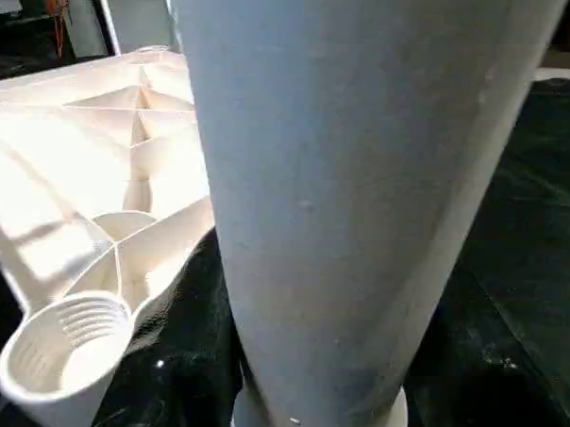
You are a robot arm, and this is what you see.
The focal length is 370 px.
> Estimate depth: the surface at column 332, row 407.
Approximately 75 mm.
> The held leg located at column 345, row 201 — depth?
Approximately 48 mm.
> What's the distance from my viewpoint to the surface at column 354, row 117?
Approximately 42 mm.
> Calculate the distance from the held leg located at column 345, row 201 to the surface at column 392, row 14.
Approximately 22 mm.
